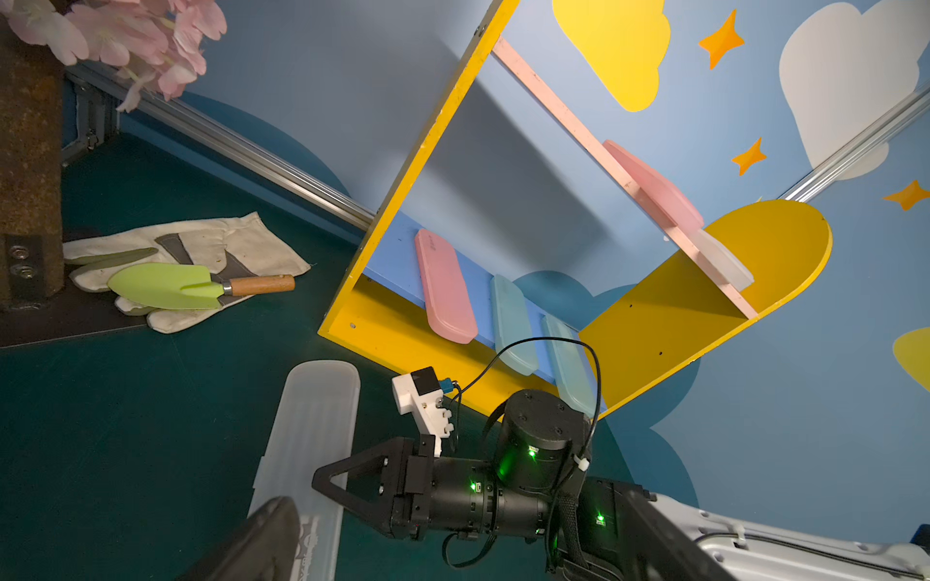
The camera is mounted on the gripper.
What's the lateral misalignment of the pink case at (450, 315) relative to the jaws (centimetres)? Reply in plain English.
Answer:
Close to 1.1 cm to the left.
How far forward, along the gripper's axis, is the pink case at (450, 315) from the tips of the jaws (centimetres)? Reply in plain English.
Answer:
The pink case at (450, 315): 32.2 cm.
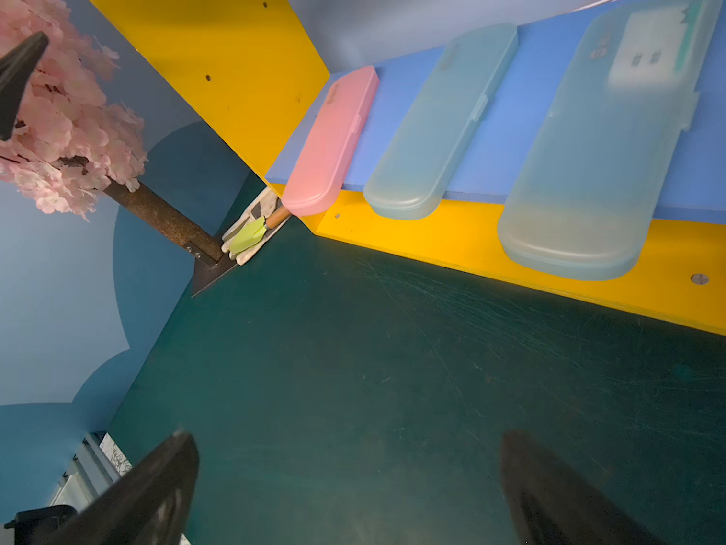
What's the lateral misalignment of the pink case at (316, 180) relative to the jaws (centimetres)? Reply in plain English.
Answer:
Close to 3.0 cm to the left.
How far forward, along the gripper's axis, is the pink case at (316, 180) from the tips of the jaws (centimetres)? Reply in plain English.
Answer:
The pink case at (316, 180): 30.2 cm.
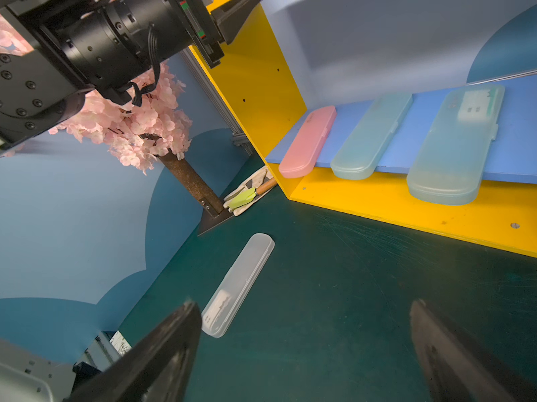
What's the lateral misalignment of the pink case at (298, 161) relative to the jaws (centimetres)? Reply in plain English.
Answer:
Close to 0.7 cm to the left.
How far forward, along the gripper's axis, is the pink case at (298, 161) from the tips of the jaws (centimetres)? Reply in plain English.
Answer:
The pink case at (298, 161): 35.6 cm.
